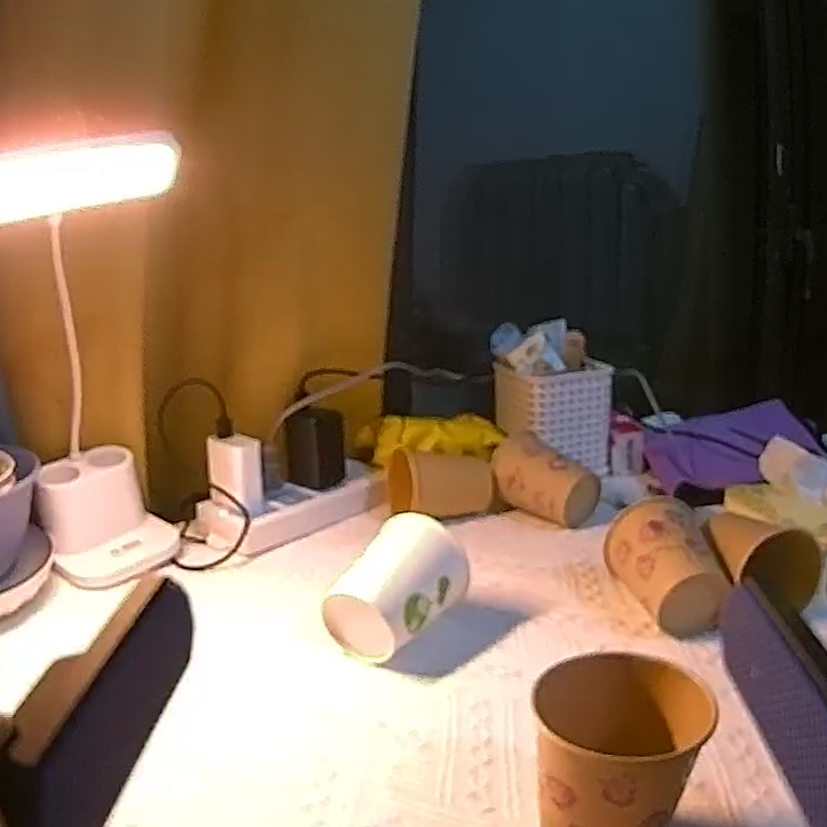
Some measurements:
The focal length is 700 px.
(1) Could you tell me how long the white paper cup at (408,577) is in the real world?
Solution: 9.9 cm
(2) width of the white paper cup at (408,577)?
Solution: 5.8 cm
(3) Compute the norm of the vector from the white perforated basket at (567,407) to the white desk lamp at (89,505).
Solution: 45.9 cm
